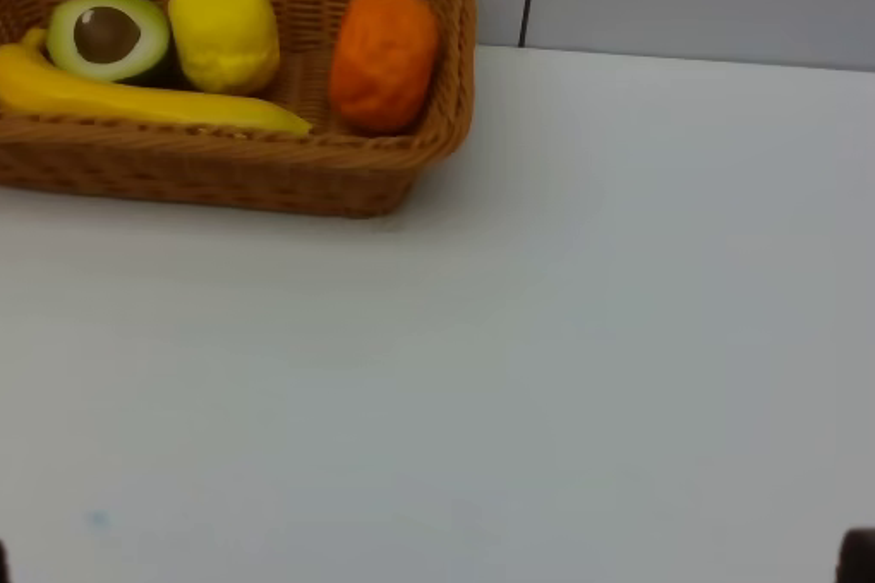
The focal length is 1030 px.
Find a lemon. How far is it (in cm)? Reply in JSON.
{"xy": [218, 9], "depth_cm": 55.2}
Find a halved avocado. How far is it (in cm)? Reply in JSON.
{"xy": [112, 38], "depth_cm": 55.9}
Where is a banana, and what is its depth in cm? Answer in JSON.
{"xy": [24, 84], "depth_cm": 54.2}
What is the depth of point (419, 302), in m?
0.519
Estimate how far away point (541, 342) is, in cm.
50.5
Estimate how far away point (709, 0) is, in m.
0.650
